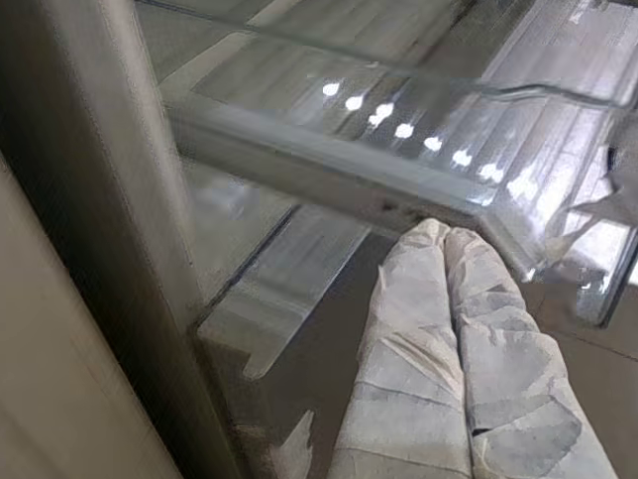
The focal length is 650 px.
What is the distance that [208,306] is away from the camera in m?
0.47

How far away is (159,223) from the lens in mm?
397

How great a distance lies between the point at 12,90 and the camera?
12.94 inches

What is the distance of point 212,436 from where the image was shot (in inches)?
21.40

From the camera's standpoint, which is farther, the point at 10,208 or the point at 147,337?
the point at 147,337

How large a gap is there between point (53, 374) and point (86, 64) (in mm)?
184

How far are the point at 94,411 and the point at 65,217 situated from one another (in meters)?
0.13

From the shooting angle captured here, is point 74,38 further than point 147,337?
No

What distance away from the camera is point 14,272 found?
34.4 cm

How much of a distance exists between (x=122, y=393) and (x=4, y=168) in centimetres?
19.1

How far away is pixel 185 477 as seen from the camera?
0.60 meters

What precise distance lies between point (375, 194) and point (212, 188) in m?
0.12

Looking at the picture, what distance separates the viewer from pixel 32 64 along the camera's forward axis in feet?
1.03

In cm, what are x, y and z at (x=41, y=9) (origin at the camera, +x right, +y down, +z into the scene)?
(-11.5, -9.6, 29.0)

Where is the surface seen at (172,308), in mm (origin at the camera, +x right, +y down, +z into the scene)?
(-96, 47, 437)

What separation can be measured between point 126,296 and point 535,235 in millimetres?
260

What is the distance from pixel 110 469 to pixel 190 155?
23.6 centimetres

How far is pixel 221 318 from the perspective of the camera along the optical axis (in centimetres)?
46.2

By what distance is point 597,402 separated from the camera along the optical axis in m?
1.10

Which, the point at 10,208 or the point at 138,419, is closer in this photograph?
the point at 10,208

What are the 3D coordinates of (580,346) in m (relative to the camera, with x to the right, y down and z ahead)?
(0.502, 0.205, 1.185)
